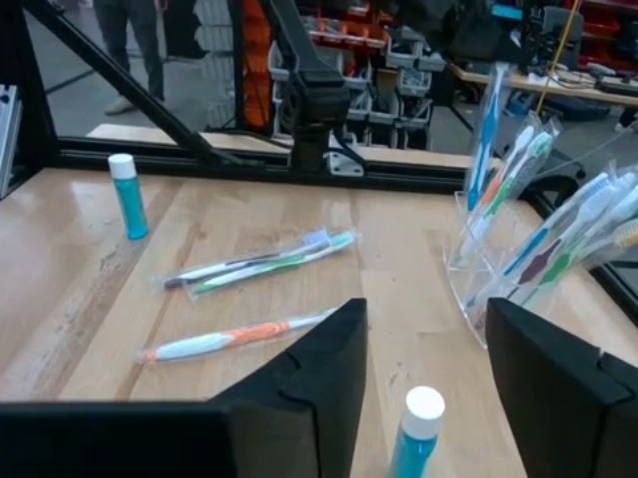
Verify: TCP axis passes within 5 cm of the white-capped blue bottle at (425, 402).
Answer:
no
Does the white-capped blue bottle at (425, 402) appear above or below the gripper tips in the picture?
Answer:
below
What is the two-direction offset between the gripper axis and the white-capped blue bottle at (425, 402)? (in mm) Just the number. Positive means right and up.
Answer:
13, -115
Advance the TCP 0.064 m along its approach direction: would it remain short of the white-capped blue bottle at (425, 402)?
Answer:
yes
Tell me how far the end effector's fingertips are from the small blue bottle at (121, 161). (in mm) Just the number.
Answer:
443
